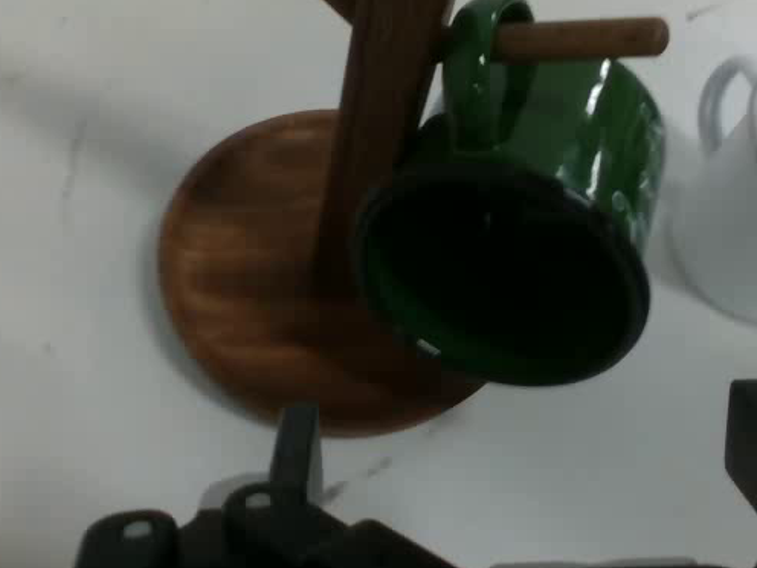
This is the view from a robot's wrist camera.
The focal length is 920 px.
How long do you think the low peg is? (Unit: centimeters) Digits only. 4.4
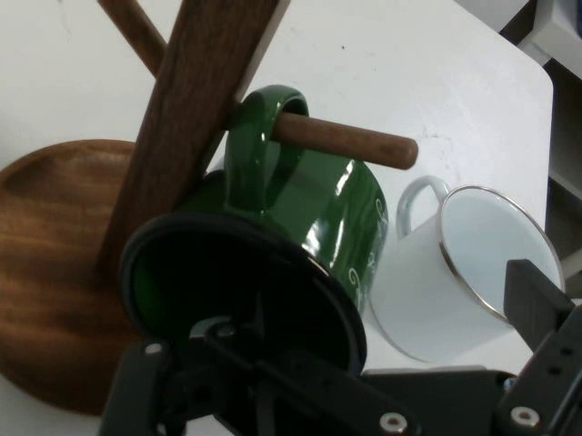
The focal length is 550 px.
How long do you think the peg is? (Unit: centimeters) Digits only. 4.3
